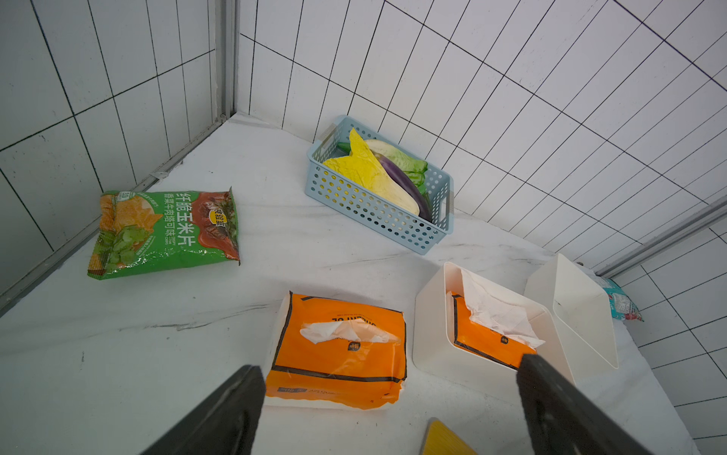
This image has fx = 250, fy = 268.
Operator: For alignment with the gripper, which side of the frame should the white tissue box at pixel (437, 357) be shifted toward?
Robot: left
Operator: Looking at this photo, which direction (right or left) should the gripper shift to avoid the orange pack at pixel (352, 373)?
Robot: right
